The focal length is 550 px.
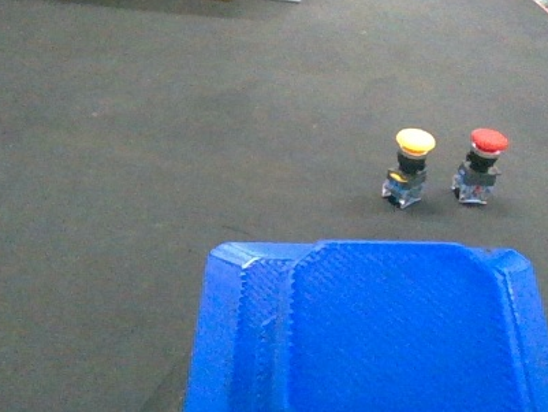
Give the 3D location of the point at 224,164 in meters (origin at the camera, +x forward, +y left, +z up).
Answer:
(0.639, 0.056, 0.047)

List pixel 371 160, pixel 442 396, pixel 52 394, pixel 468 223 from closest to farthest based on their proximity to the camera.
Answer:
pixel 442 396
pixel 52 394
pixel 468 223
pixel 371 160

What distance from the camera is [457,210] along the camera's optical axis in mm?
592

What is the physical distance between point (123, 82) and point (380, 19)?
1.973ft

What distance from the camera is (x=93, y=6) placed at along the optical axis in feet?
3.505

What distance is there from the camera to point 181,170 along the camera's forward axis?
0.625 metres

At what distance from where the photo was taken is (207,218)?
55.4cm

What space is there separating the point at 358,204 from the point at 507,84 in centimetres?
50.0

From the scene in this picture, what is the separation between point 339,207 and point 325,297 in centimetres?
51.7

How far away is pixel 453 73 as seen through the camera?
94.7cm

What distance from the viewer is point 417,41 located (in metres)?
1.071

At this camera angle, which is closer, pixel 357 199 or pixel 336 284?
pixel 336 284

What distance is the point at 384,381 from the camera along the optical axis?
0.210ft

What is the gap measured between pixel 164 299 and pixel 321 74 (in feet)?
1.781

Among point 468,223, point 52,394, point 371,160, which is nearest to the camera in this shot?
point 52,394

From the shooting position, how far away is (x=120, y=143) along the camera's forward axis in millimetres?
666

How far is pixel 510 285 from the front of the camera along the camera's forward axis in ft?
0.236

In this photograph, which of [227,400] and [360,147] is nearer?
[227,400]

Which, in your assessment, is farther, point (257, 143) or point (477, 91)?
point (477, 91)

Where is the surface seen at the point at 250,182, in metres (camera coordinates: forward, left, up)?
(0.611, 0.025, 0.025)

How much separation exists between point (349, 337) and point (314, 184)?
0.552 meters

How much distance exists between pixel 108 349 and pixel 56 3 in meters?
0.858

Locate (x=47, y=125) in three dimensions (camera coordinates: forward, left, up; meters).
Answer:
(0.689, 0.274, 0.098)
